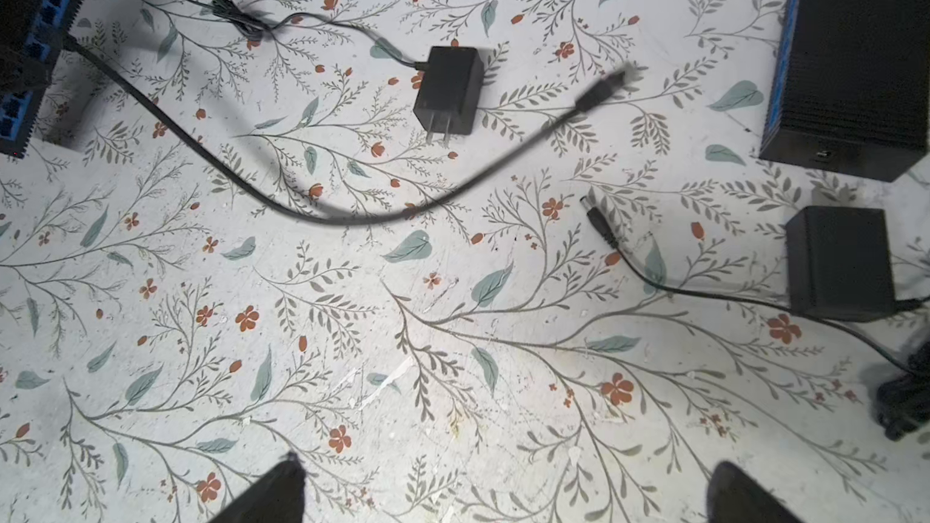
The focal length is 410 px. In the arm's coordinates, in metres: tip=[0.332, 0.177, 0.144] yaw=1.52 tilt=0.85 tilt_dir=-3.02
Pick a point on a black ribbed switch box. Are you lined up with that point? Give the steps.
Black ribbed switch box: pixel (852, 73)
Spot straight below the gripper: (550, 446)
Error right in the image ≈ 0.173 m
Error up in the image ≈ 0.175 m
Image right, in the arm's axes = (cos(yaw), sin(yaw)) = (cos(1.52), sin(1.52)) = (0.051, 0.999)
Image up, in the arm's axes = (-sin(yaw), cos(yaw)) = (-0.999, 0.051)
Move = error right × image right + error up × image up = 0.173 × (0.051, 0.999) + 0.175 × (-0.999, 0.051) = (-0.166, 0.182) m
Target = tip + move = (0.332, 0.177) + (-0.166, 0.182) = (0.166, 0.359) m
Distance to move = √((-0.166)² + 0.182²) = 0.246 m
Lined up (within 0.02 m)? 0.246 ≥ 0.02, so no
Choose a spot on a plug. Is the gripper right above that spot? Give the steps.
Plug: pixel (452, 68)
Spot straight below the gripper: (550, 446)
Error right in the image ≈ -0.054 m
Error up in the image ≈ 0.220 m
Image right, in the arm's axes = (cos(yaw), sin(yaw)) = (cos(1.52), sin(1.52)) = (0.051, 0.999)
Image up, in the arm's axes = (-sin(yaw), cos(yaw)) = (-0.999, 0.051)
Move = error right × image right + error up × image up = -0.054 × (0.051, 0.999) + 0.220 × (-0.999, 0.051) = (-0.223, -0.043) m
Target = tip + move = (0.332, 0.177) + (-0.223, -0.043) = (0.109, 0.134) m
Distance to move = √((-0.223)² + (-0.043)²) = 0.227 m
Lined up (within 0.02 m)? 0.227 ≥ 0.02, so no
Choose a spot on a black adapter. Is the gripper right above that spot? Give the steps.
Black adapter: pixel (840, 281)
Spot straight below the gripper: (550, 446)
Error right in the image ≈ 0.142 m
Error up in the image ≈ 0.069 m
Image right, in the arm's axes = (cos(yaw), sin(yaw)) = (cos(1.52), sin(1.52)) = (0.051, 0.999)
Image up, in the arm's axes = (-sin(yaw), cos(yaw)) = (-0.999, 0.051)
Move = error right × image right + error up × image up = 0.142 × (0.051, 0.999) + 0.069 × (-0.999, 0.051) = (-0.062, 0.145) m
Target = tip + move = (0.332, 0.177) + (-0.062, 0.145) = (0.270, 0.322) m
Distance to move = √((-0.062)² + 0.145²) = 0.158 m
Lined up (within 0.02 m)? 0.158 ≥ 0.02, so no
